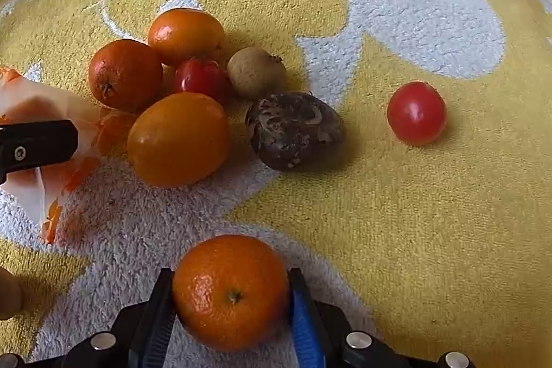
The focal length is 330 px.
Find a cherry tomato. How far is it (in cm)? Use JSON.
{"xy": [201, 78], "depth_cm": 15.1}
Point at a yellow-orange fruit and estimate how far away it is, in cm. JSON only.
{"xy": [177, 138], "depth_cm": 12.7}
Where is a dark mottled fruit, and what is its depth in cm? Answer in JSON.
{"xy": [294, 130], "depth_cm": 12.8}
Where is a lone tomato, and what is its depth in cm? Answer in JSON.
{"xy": [417, 112], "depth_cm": 12.9}
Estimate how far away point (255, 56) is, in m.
0.149
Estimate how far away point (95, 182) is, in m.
0.159
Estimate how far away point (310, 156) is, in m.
0.126
